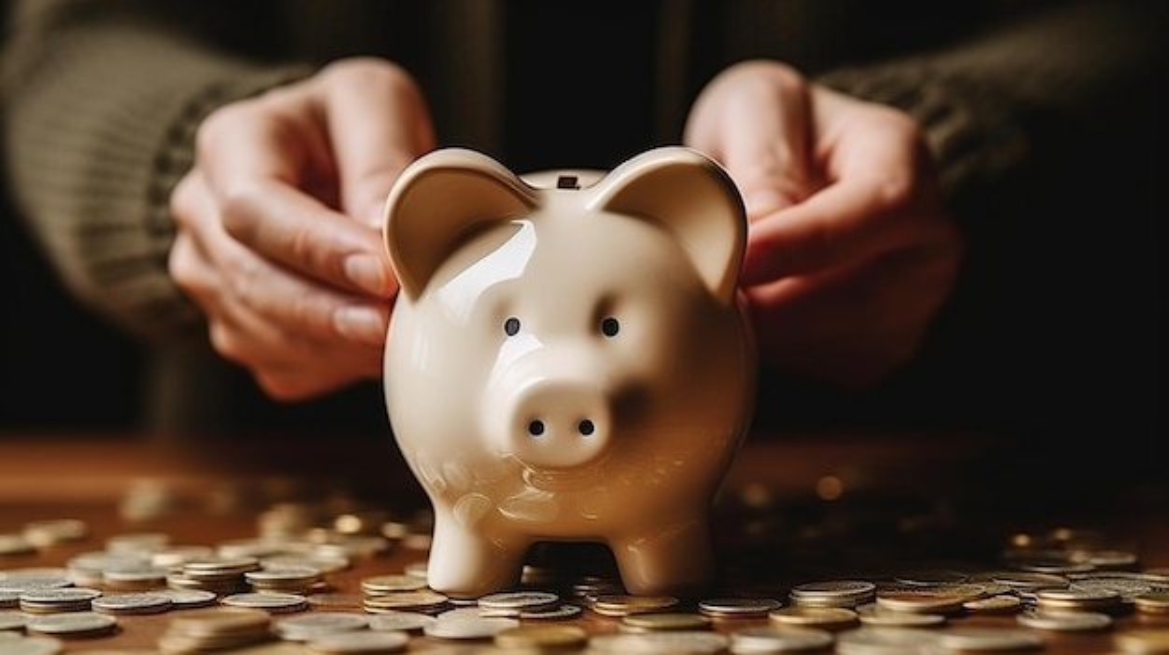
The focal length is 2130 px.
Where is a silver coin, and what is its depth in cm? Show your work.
Location: (467, 627)
Edge pixels: (422, 631), (518, 624)
Apparent span = √((518 - 422)² + (631 - 624)²) = 96 px
Physical span ≈ 2.4 cm
Distance from the camera = focal length · physical span / apparent span = 2130 · 2.4 / 96 = 53.2 cm
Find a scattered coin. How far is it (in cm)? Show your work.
Location: (1065, 620)
Edge pixels: (1016, 618), (1112, 622)
Apparent span = √((1112 - 1016)² + (622 - 618)²) = 96 px
Physical span ≈ 2.4 cm
Distance from the camera = focal length · physical span / apparent span = 2130 · 2.4 / 96 = 53.2 cm
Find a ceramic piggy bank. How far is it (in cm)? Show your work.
Location: (566, 361)
Edge pixels: (559, 174), (626, 588)
Apparent span = √((626 - 559)² + (588 - 174)²) = 419 px
Physical span ≈ 10.8 cm
Distance from the camera = focal length · physical span / apparent span = 2130 · 10.8 / 419 = 54.9 cm
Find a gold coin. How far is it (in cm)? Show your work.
Location: (632, 603)
Edge pixels: (592, 605), (676, 601)
Apparent span = √((676 - 592)² + (605 - 601)²) = 84 px
Physical span ≈ 2.2 cm
Distance from the camera = focal length · physical span / apparent span = 2130 · 2.2 / 84 = 55.8 cm
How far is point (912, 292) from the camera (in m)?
0.73
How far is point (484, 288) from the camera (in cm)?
54.8
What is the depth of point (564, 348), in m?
0.54
